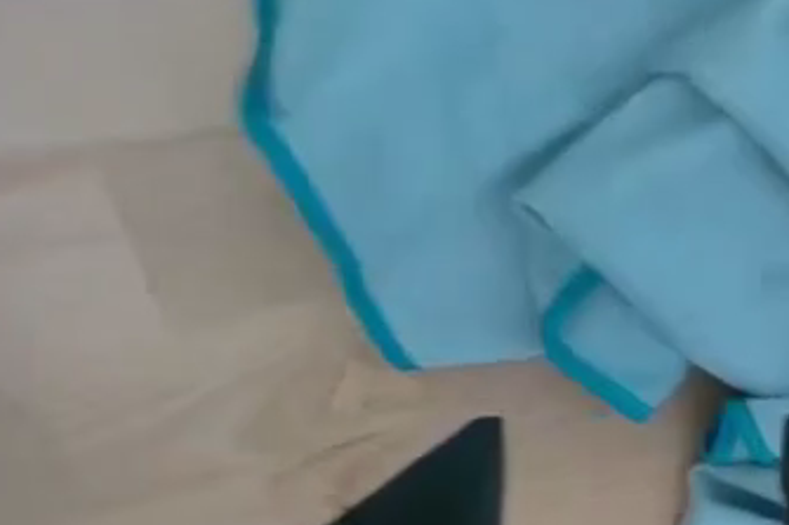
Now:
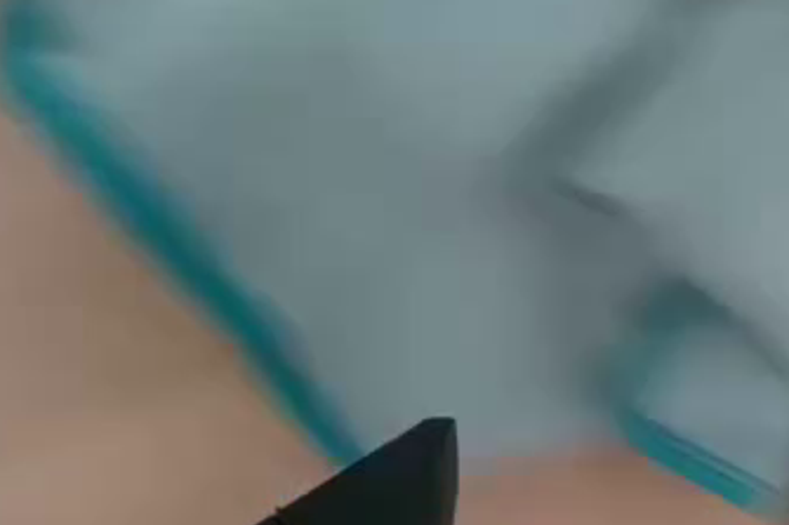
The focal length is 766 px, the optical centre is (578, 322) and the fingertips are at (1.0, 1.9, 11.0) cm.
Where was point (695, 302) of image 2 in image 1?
[600, 281]
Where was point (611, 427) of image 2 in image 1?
[539, 346]
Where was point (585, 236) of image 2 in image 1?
[531, 233]
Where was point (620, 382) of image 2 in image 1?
[547, 320]
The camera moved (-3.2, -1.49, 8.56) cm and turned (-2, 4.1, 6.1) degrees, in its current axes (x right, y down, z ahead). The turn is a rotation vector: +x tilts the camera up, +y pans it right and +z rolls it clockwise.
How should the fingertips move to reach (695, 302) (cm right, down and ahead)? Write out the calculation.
Match in image 1: (600, 281)
Lens distortion: small
Corrected for the turn = (600, 281) rotated by (2, -4.1, -6.1) degrees = (539, 255)
Disparity in x = 539 − 695 = -156 px
Pixels from centre = 539 − 578 = -39 px
Depth = (focal length × move right − pixels from centre × move ahead) ÷ disparity = (766 × (-3.2) − (-39) × 8.56) ÷ (-156) = (-2451.2 − (-333.84)) ÷ (-156) = -2117.36 ÷ (-156) = 13.6 cm
Right of the camera = (x − centre x) × depth ÷ focal length = (695 − 578) × 13.6 ÷ 766 = 2.1 cm
Down from the camera = (y − centre y) × depth ÷ focal length = (302 − 322) × 13.6 ÷ 766 = -0.4 cm
From the fingertips = (right, down, depth) − fingertips = (2.1, -0.4, 13.6) − (1.0, 1.9, 11.0) = (1.1, -2.3, 2.6) cm
Would closing now pinch that exact spot? no
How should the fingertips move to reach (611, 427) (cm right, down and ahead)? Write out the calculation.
Match in image 1: (539, 346)
Lens distortion: small
Corrected for the turn = (539, 346) rotated by (2, -4.1, -6.1) degrees = (485, 326)
Disparity in x = 485 − 611 = -126 px
Pixels from centre = 485 − 578 = -93 px
Depth = (focal length × move right − pixels from centre × move ahead) ÷ disparity = (766 × (-3.2) − (-93) × 8.56) ÷ (-126) = (-2451.2 − (-796.08)) ÷ (-126) = -1655.12 ÷ (-126) = 13.1 cm
Right of the camera = (x − centre x) × depth ÷ focal length = (611 − 578) × 13.1 ÷ 766 = 0.6 cm
Down from the camera = (y − centre y) × depth ÷ focal length = (427 − 322) × 13.1 ÷ 766 = 1.8 cm
From the fingertips = (right, down, depth) − fingertips = (0.6, 1.8, 13.1) − (1.0, 1.9, 11.0) = (-0.4, -0.1, 2.1) cm
Would closing now pinch that exact spot? no
